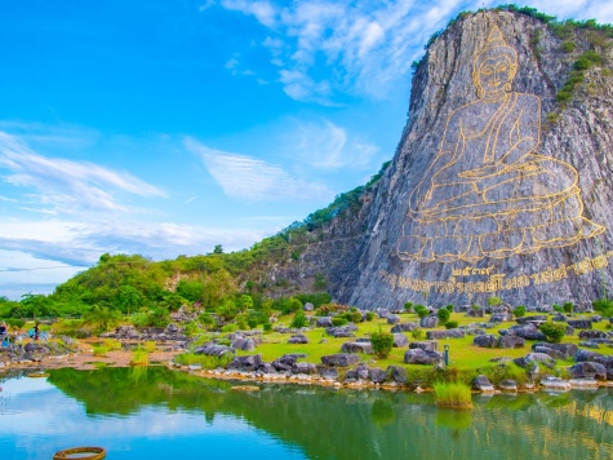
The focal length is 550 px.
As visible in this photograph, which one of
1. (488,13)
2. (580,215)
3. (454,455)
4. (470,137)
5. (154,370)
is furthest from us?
(488,13)

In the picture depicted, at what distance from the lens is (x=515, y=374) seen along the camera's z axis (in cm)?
1838

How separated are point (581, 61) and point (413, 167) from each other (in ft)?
63.0

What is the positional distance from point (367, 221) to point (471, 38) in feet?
79.9

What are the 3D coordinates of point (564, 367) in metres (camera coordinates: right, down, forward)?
(9.39, 5.00, 19.28)

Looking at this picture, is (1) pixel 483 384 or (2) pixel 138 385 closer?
(1) pixel 483 384

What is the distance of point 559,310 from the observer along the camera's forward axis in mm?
32549

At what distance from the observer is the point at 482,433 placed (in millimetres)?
13164

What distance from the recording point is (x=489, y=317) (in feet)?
104

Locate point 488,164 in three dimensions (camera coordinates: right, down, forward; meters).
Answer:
(16.66, -5.95, 49.43)

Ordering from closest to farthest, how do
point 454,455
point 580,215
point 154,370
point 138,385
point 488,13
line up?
point 454,455 → point 138,385 → point 154,370 → point 580,215 → point 488,13

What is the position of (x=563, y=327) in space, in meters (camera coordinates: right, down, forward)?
(10.93, 4.15, 22.60)

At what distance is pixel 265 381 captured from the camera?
70.4 feet

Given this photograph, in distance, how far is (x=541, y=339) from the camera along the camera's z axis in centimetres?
2277

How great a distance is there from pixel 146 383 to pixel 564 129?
41.4 m

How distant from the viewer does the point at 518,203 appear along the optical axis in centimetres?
4474

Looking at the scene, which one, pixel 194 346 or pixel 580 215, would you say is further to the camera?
pixel 580 215

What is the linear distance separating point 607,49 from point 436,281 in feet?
106

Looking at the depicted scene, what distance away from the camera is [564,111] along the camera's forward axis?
161ft

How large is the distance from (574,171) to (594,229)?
20.8ft

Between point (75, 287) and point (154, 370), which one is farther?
point (75, 287)

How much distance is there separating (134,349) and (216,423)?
20.8 meters

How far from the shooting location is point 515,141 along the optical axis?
163 feet
